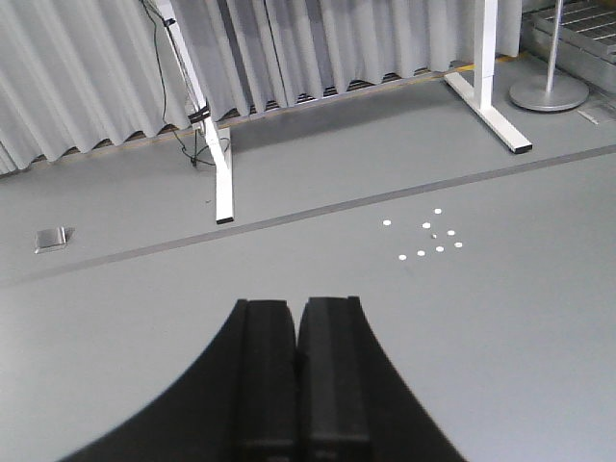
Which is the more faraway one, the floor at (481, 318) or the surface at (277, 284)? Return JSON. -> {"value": "surface at (277, 284)"}
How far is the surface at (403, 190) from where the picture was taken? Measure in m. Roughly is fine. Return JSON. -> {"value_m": 1.6}
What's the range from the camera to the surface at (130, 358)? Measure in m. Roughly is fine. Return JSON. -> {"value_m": 1.3}
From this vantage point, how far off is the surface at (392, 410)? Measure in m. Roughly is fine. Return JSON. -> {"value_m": 0.1}
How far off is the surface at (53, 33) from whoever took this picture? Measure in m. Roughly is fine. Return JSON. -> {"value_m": 2.0}
